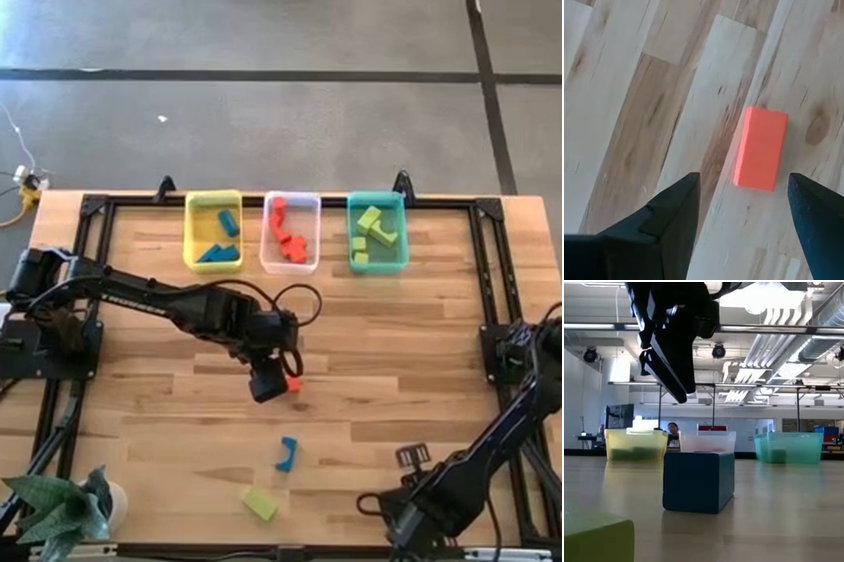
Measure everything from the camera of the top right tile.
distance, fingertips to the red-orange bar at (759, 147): 8.4 cm
